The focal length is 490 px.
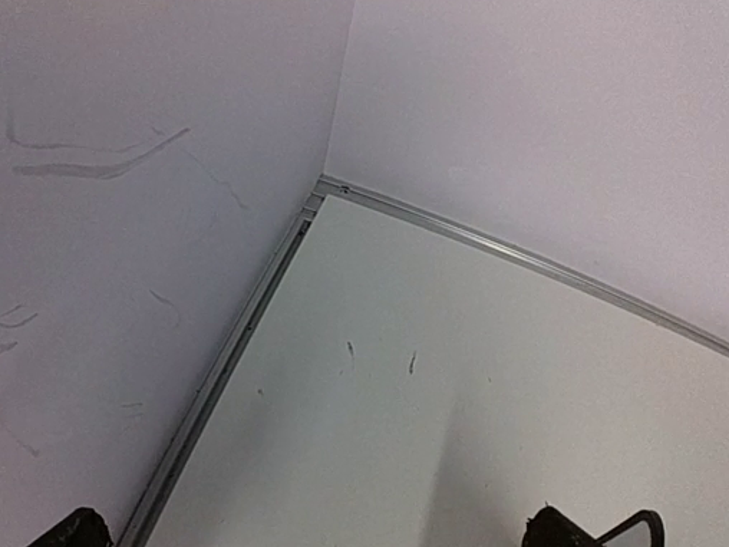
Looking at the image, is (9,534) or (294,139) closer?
(9,534)

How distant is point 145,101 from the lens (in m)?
0.193

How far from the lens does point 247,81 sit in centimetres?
29.2

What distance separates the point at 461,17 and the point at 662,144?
0.262 meters

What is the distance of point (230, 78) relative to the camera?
10.50 inches

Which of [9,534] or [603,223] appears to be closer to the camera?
[9,534]

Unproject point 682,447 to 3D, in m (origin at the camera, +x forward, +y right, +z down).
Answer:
(0.470, 0.380, 0.198)

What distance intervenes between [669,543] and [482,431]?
25.3 centimetres

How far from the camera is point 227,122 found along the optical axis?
28.6cm

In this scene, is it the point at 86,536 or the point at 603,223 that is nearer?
the point at 86,536

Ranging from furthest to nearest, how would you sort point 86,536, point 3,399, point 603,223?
point 603,223 → point 3,399 → point 86,536

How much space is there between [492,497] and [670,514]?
224mm

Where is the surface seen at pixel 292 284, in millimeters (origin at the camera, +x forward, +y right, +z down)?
(505, -75, 12)

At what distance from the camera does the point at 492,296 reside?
1.815 ft

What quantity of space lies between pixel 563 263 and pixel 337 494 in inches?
17.01

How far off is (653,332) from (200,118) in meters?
0.600

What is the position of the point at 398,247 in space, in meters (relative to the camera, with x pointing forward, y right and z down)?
(0.571, 0.039, -0.030)

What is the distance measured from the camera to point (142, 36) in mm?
170

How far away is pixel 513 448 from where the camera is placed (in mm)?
436

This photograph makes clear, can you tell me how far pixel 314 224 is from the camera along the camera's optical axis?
0.568m

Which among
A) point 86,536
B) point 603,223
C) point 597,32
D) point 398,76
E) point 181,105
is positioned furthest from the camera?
point 603,223

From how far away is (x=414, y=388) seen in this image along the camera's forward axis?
0.458 metres

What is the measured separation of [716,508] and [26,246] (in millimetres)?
667
